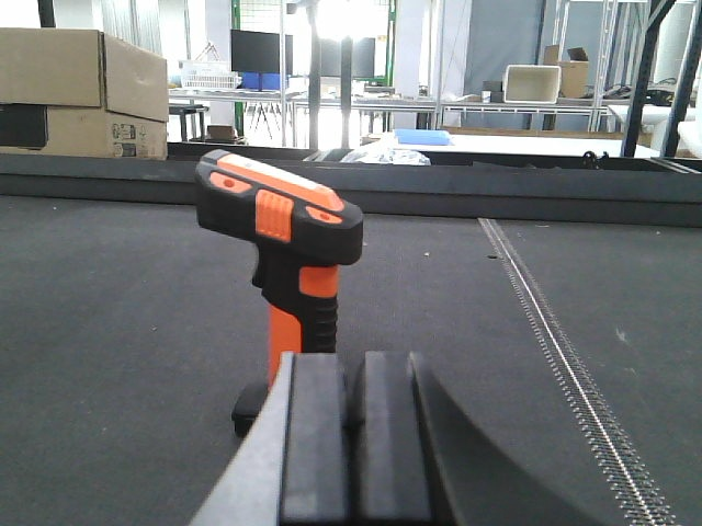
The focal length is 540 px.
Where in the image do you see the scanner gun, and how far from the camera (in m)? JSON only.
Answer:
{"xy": [287, 252], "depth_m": 0.304}

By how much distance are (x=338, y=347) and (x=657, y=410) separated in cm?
25.7

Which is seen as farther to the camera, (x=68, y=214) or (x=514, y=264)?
(x=68, y=214)

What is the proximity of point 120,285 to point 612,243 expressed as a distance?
0.684 m

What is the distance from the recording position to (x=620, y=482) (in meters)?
0.337

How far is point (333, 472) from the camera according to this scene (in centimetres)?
8.2

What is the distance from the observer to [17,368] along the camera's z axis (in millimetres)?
448

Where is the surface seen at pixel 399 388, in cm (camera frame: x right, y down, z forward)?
(0.9, 2.6, 10.0)

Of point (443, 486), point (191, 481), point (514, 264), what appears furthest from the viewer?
point (514, 264)

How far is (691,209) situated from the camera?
2.967 feet

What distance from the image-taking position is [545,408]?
0.411 m

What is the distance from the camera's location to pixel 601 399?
1.398ft

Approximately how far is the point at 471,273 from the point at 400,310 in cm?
15.2

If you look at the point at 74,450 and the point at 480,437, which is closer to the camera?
the point at 480,437

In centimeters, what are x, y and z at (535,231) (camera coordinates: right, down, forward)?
(29.5, -2.4, 86.8)

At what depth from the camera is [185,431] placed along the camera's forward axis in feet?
1.233

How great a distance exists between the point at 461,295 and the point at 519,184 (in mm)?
385

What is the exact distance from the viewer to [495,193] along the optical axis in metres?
0.938
